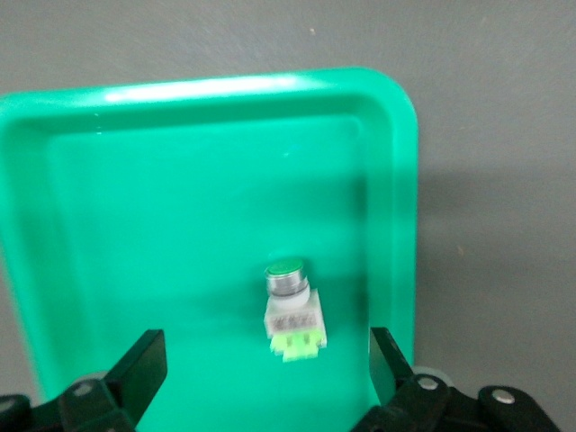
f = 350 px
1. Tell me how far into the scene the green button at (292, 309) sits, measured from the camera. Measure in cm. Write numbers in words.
Twenty-three centimetres.
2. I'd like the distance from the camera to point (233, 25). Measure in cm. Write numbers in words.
Twenty-one centimetres.
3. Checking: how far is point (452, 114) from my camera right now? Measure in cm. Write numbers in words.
Twenty-two centimetres.
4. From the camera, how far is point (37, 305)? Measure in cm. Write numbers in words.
Twenty-four centimetres.
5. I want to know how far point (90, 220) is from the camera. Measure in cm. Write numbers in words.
Twenty-five centimetres.
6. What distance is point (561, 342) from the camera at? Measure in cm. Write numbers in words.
Twenty-six centimetres.
